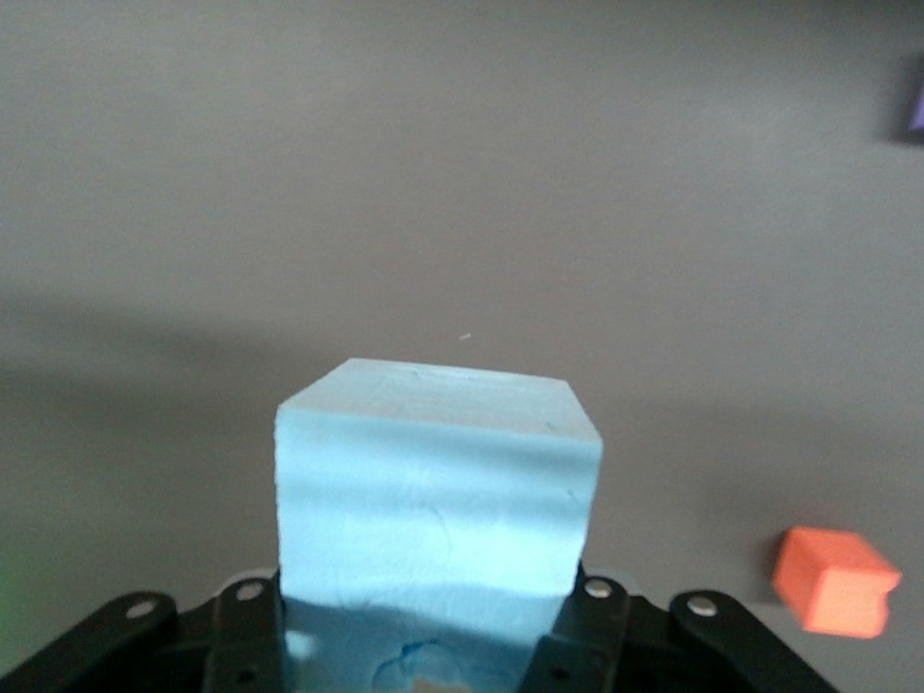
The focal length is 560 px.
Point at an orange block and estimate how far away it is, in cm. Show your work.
Pixel: (832, 578)
Edge pixels: (829, 632), (843, 532)
Span in pixels = √((843 − 829)² + (632 − 532)²) = 101 px
Real span ≈ 8.9 cm
Depth = focal length × real span ÷ span in pixels = 560 × 8.9 ÷ 101 = 49.3 cm
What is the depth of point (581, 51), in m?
0.426
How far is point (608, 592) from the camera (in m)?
0.114
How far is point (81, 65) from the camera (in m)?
0.445
